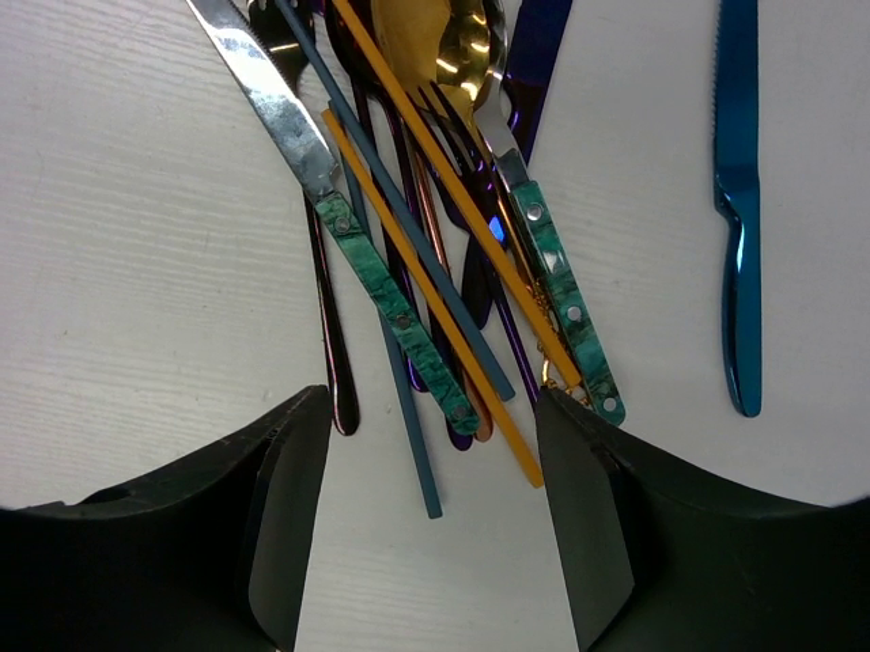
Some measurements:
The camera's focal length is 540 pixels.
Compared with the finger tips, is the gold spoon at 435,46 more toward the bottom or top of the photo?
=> top
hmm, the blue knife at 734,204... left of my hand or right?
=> right
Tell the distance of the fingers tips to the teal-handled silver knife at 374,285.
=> 79 mm
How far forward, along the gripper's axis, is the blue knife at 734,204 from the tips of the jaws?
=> 110 mm
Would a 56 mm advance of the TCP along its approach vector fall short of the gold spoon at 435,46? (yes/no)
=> yes
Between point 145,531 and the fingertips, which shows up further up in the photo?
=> the fingertips
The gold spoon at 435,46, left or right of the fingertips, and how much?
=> right: 1 mm
